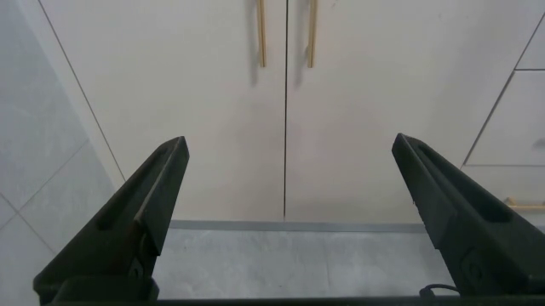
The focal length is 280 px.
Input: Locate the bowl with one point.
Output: I don't see a bowl.
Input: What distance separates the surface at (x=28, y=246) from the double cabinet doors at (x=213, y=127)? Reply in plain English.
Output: The direct distance between the surface at (x=28, y=246) and the double cabinet doors at (x=213, y=127) works out to 414 millimeters.
